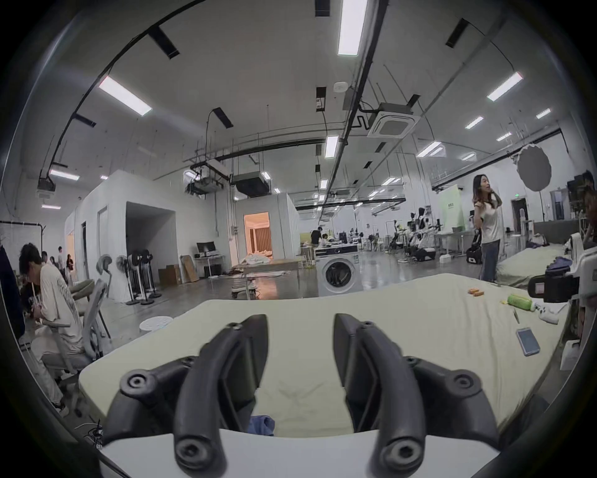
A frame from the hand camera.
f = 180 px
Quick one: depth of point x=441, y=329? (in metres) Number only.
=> 0.480
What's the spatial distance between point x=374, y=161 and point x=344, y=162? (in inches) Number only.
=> 68.9
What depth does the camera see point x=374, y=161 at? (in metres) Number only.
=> 8.787
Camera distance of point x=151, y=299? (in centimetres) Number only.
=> 288.5
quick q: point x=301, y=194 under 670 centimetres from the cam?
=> no
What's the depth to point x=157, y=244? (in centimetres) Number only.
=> 476.4
